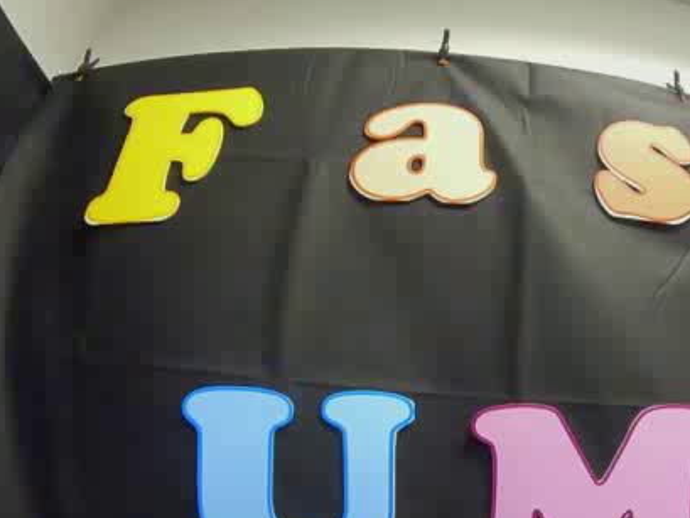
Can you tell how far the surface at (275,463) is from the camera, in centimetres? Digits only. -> 70.4
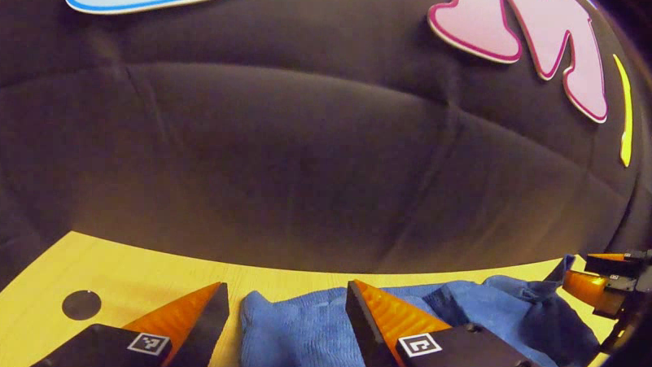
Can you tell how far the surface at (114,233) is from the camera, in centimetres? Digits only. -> 27.8
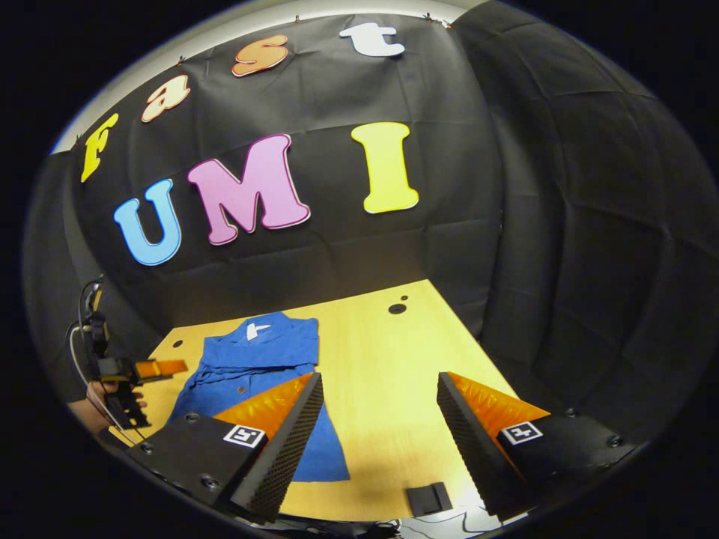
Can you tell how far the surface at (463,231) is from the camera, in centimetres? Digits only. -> 74.8
